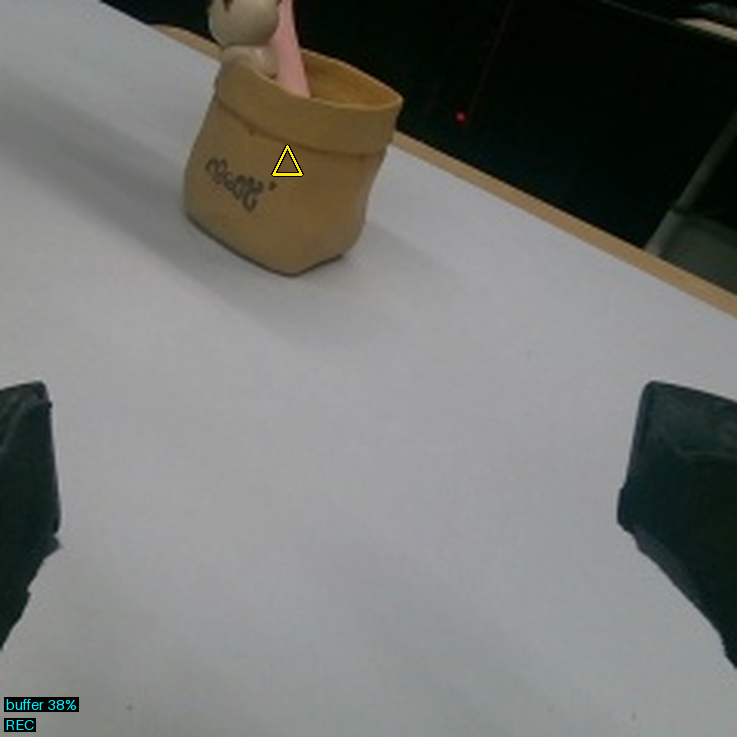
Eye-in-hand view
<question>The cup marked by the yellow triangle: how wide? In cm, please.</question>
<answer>7.6 centimetres.</answer>
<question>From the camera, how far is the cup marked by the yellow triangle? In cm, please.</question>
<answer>26.6 centimetres.</answer>
